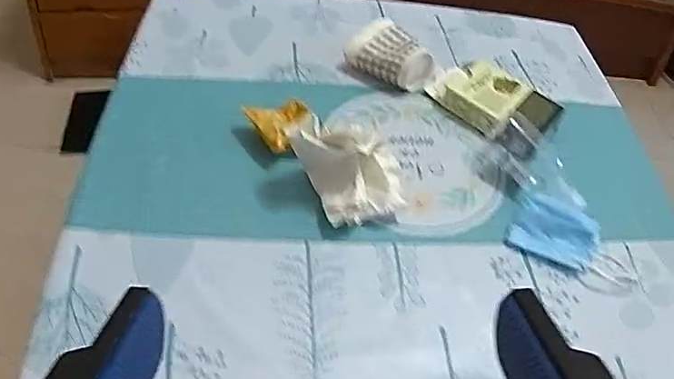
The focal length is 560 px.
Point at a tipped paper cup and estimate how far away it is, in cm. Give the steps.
Position in the image: (387, 55)
Opposite edges: (355, 34), (426, 84)
Apparent size = sqrt((426 - 355)**2 + (84 - 34)**2) = 87 px
Actual size ~ 10.5 cm
Distance = focal length * actual size / apparent size = 560 * 10.5 / 87 = 67.6 cm
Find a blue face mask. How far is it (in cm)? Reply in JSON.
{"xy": [553, 230], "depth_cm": 51.3}
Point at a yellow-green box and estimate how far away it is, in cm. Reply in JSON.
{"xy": [494, 94], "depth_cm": 63.8}
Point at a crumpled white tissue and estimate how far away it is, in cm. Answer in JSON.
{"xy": [349, 175], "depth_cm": 51.4}
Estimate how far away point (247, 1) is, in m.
0.789
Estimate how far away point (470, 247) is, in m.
0.516
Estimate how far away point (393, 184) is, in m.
0.517
